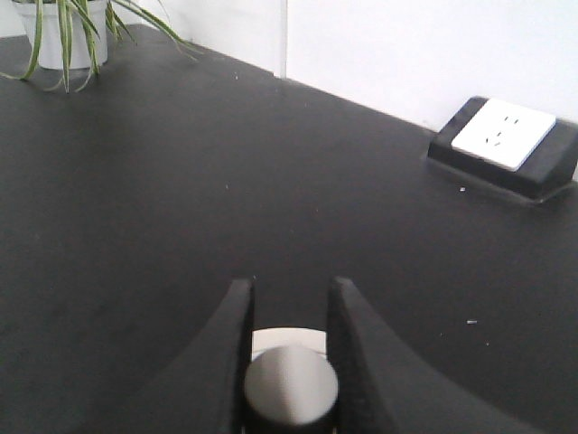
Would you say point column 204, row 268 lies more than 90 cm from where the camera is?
no

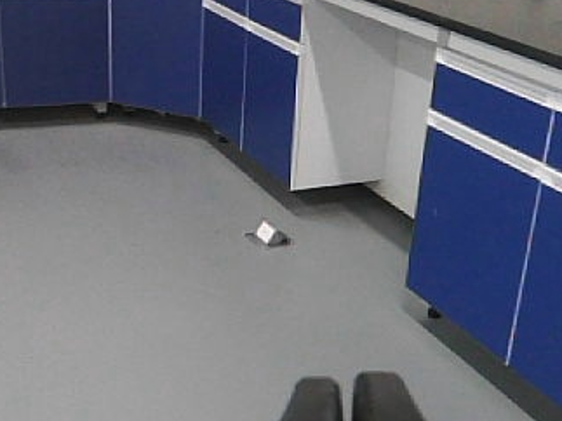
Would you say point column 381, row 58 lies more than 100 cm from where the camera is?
yes

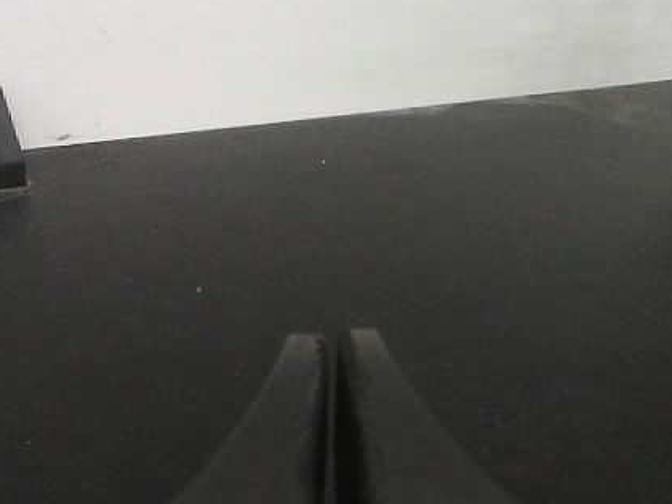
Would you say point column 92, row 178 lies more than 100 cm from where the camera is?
no

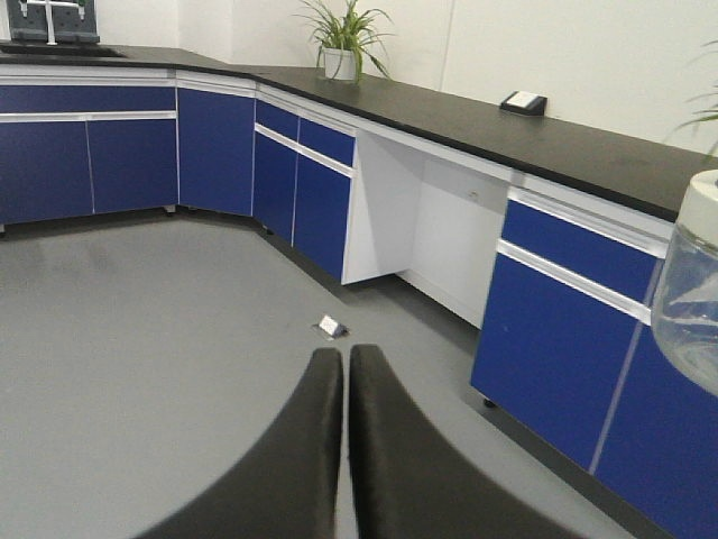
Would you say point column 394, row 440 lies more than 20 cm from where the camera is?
no

